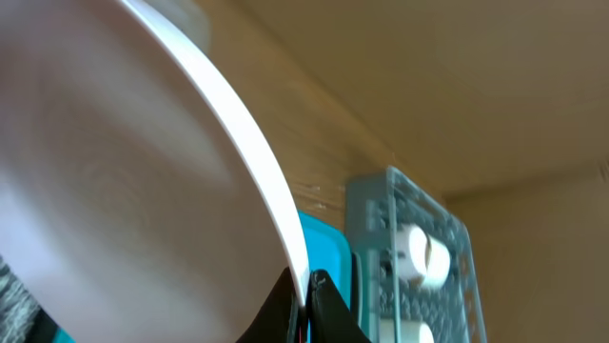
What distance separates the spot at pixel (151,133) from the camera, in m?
~0.117 m.
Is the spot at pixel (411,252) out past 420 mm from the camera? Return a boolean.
True
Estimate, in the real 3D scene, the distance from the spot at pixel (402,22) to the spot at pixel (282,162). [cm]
~32.7 cm.
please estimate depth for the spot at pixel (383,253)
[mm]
~550 mm.
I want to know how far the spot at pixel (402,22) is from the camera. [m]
~0.546 m.
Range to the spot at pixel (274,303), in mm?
~69 mm.
